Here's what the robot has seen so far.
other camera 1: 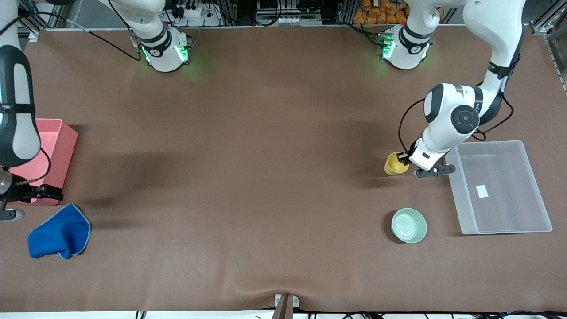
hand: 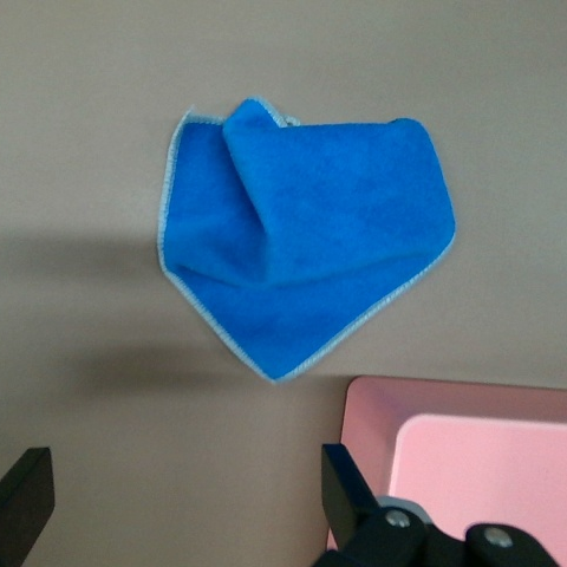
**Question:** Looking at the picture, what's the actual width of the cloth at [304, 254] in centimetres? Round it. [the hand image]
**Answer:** roughly 19 centimetres

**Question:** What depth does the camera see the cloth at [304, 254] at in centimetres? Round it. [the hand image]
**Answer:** roughly 29 centimetres

